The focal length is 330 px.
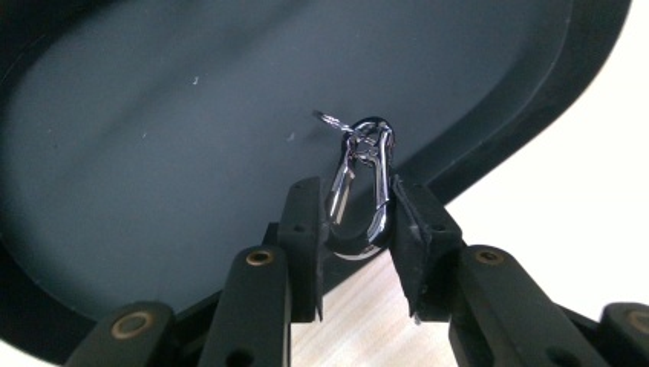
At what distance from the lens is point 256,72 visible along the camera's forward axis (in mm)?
147

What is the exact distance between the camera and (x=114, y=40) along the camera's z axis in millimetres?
139

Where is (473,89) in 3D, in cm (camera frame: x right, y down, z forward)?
(7.1, -4.5, 15.7)

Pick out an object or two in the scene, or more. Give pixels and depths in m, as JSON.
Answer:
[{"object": "carabiner", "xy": [360, 201], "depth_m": 0.160}]

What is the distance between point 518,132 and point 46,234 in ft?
0.714

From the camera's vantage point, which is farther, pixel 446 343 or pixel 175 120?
pixel 446 343

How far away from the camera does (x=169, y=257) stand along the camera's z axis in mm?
155

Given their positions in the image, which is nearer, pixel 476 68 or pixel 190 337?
pixel 190 337

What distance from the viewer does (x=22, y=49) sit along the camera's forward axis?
0.136m

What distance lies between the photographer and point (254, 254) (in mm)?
73

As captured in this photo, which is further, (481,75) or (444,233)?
(481,75)

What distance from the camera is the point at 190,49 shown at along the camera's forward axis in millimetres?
143

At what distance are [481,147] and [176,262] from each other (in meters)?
0.155

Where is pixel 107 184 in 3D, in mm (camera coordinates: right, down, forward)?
(-97, 0, 148)

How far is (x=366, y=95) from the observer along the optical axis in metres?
0.153

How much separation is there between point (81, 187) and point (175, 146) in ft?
0.149

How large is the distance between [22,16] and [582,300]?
0.294m

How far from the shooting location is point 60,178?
0.146m
